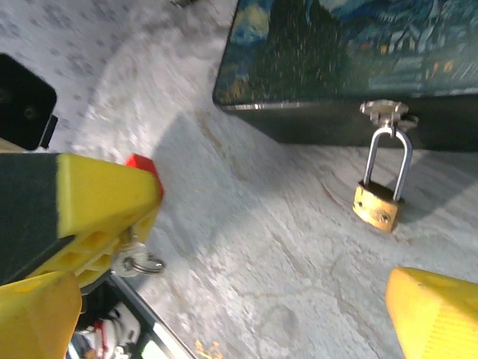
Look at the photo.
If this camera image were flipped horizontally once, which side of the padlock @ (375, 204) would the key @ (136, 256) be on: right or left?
right
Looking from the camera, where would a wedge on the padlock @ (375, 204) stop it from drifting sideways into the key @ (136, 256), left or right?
left
